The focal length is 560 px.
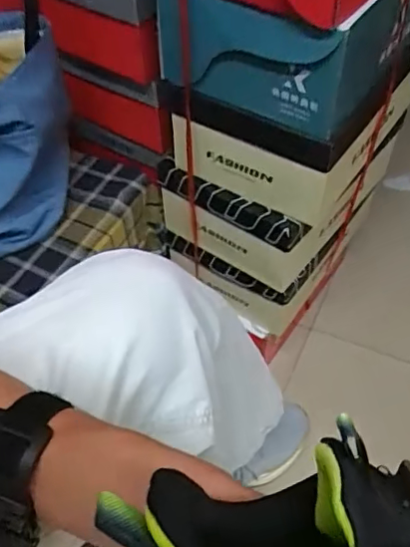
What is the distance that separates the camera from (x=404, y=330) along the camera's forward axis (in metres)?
0.995

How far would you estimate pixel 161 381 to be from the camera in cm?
34.2

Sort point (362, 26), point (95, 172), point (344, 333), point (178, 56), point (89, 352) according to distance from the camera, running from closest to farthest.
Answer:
point (89, 352)
point (362, 26)
point (178, 56)
point (95, 172)
point (344, 333)

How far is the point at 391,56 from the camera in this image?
64.4 centimetres

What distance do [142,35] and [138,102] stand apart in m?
0.119

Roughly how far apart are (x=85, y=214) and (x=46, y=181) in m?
0.070

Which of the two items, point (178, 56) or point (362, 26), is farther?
point (178, 56)

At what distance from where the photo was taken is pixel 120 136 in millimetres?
827

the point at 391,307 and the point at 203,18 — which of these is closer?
the point at 203,18

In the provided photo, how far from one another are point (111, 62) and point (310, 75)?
0.288m

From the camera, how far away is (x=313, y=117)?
57.4 centimetres

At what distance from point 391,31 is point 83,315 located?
0.471m

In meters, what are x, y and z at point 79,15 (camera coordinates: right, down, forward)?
(-0.146, -0.297, 0.684)

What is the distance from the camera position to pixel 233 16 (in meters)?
0.551

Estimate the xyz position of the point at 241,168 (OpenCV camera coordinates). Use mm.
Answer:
(44, -121, 677)

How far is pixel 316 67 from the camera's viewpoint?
0.537 meters

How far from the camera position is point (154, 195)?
78.8cm

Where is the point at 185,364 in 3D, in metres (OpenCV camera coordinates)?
(-0.013, 0.059, 0.352)

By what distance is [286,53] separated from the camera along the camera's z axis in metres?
0.543

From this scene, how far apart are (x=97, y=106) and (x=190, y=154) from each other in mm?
191

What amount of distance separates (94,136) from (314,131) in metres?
0.390

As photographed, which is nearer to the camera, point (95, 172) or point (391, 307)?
point (95, 172)

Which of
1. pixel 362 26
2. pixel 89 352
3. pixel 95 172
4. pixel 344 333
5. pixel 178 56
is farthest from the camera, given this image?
pixel 344 333
